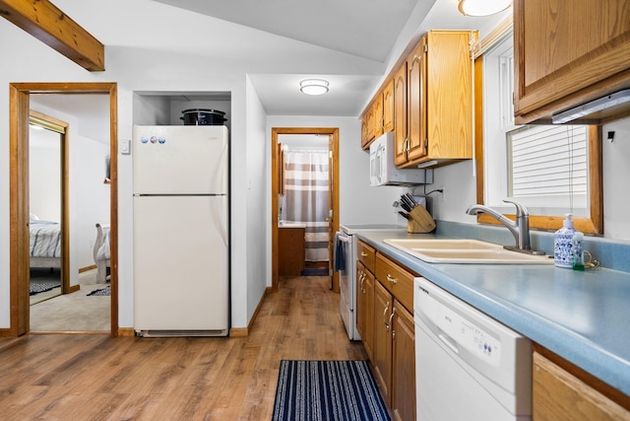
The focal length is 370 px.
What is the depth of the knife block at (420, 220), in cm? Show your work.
Edge pixels: (407, 224), (436, 224)
Real size ≈ 21.4 cm
Size in pixels = 436 - 407 = 29 px
Depth = focal length × real size / size in pixels = 370 × 21.4 / 29 = 273.0 cm
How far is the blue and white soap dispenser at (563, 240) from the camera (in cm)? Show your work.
Edge pixels: (566, 213), (562, 268)
Real size ≈ 18.2 cm
Size in pixels = √((566 - 562)² + (268 - 213)²) = 55 px
Depth = focal length × real size / size in pixels = 370 × 18.2 / 55 = 122.4 cm
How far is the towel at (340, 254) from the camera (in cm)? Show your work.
Edge pixels: (339, 233), (339, 271)
Real size ≈ 33.4 cm
Size in pixels = 271 - 233 = 38 px
Depth = focal length × real size / size in pixels = 370 × 33.4 / 38 = 325.2 cm
